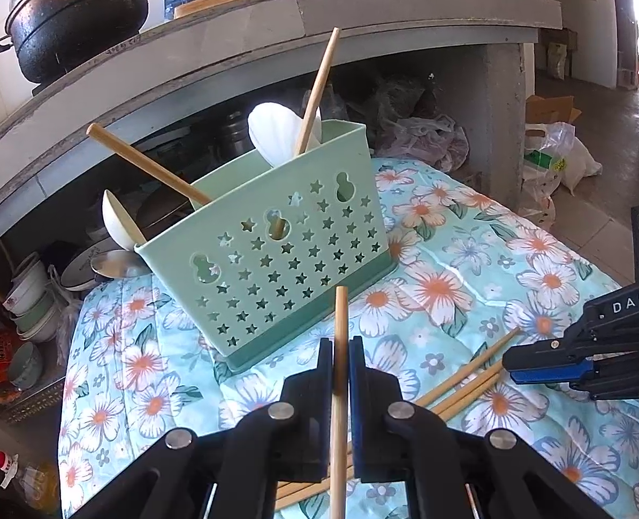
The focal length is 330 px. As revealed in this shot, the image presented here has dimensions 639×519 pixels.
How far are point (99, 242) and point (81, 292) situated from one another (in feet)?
0.66

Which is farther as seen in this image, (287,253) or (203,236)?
(287,253)

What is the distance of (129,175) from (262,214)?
26.41 inches

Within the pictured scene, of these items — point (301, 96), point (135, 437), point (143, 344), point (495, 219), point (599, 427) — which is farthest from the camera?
point (301, 96)

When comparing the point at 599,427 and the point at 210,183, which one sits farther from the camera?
the point at 210,183

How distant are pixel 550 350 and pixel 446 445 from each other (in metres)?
0.14

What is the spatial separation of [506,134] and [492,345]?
0.58 meters

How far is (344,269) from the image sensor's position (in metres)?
0.28

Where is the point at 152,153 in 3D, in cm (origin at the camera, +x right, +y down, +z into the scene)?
(-38.2, -24.0, 65.4)

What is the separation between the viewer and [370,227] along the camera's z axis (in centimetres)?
27.6

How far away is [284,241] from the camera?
0.24 meters

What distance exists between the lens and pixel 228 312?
0.24 metres

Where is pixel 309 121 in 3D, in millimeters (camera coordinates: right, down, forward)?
(-8, -89, 198)

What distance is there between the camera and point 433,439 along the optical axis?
0.06m

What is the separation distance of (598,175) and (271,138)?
1767 millimetres

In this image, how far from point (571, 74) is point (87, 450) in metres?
5.35

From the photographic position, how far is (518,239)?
0.30 metres

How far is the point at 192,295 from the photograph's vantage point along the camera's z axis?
217 millimetres

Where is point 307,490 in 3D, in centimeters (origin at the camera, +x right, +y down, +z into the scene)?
(-1.0, 14.3, 16.7)

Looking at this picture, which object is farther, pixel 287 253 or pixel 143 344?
pixel 143 344

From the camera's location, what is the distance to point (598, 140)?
1485mm

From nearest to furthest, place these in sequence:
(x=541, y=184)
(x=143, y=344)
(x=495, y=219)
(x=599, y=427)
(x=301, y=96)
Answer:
1. (x=599, y=427)
2. (x=143, y=344)
3. (x=495, y=219)
4. (x=301, y=96)
5. (x=541, y=184)

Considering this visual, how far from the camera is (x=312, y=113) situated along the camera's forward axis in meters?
0.19
